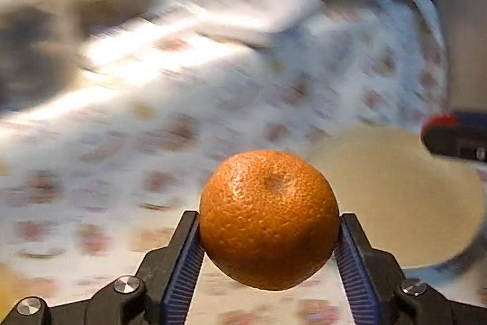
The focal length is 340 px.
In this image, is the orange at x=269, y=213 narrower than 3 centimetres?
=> no
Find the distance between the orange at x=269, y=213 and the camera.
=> about 10.3 centimetres
